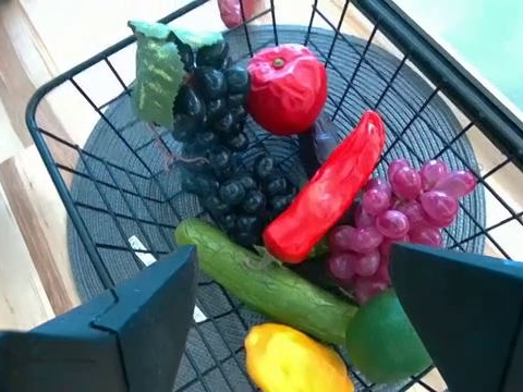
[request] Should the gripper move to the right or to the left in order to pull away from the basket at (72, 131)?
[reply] right
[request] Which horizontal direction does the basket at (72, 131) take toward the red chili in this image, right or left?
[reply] right
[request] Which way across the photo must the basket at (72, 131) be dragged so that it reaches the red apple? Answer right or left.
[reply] right
